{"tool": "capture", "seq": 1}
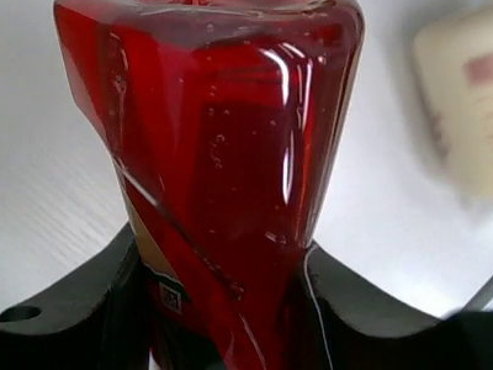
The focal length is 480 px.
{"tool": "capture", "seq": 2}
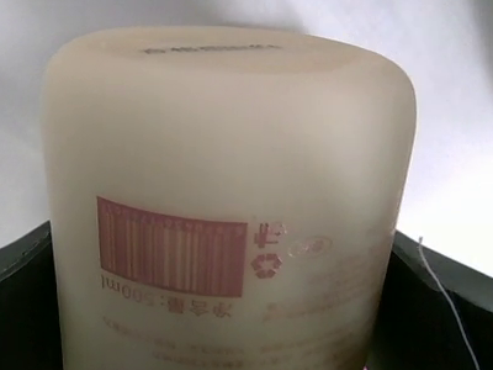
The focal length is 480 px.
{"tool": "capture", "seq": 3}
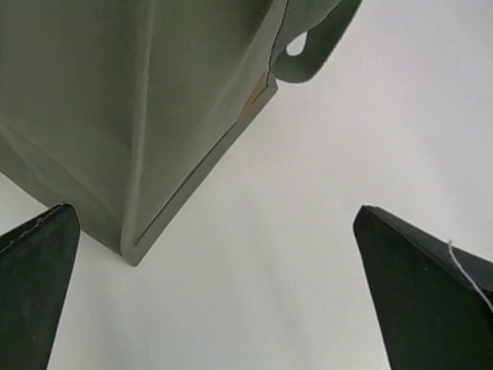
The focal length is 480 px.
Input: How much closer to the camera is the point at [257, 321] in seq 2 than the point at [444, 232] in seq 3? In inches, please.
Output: 15.7 inches
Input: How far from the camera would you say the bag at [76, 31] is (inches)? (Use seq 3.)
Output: 8.5 inches
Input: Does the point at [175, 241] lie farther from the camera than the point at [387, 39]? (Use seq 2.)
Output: no
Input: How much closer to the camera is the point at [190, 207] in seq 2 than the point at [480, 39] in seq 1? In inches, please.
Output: 8.5 inches
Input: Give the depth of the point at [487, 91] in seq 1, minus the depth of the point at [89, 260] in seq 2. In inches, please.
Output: 8.4 inches
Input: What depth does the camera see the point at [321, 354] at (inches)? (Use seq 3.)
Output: 15.3 inches
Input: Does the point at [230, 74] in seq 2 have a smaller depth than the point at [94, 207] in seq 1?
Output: yes
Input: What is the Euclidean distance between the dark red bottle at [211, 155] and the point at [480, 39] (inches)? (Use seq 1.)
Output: 10.6 inches
